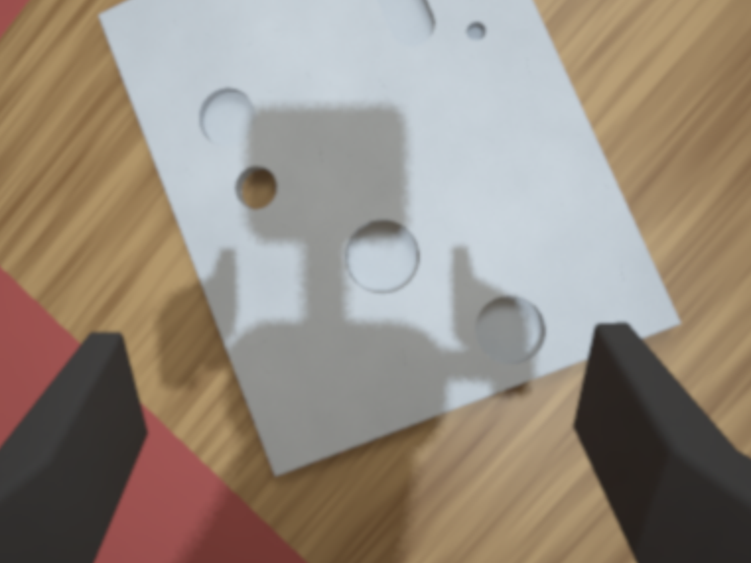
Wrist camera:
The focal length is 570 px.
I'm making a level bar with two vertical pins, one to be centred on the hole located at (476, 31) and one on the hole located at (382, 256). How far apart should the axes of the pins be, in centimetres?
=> 8.7 cm.
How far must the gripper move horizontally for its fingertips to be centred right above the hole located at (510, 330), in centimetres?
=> 3.9 cm.
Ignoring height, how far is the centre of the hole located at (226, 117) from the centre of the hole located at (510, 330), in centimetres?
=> 12.9 cm.
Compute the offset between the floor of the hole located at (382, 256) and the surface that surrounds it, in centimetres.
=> 0.7 cm.
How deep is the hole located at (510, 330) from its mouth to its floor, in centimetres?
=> 0.6 cm.
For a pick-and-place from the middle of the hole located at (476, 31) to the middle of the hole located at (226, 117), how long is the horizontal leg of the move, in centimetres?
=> 9.6 cm.
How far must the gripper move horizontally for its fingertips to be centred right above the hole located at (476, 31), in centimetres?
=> 10.6 cm.
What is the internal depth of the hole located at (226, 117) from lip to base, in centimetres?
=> 0.5 cm.
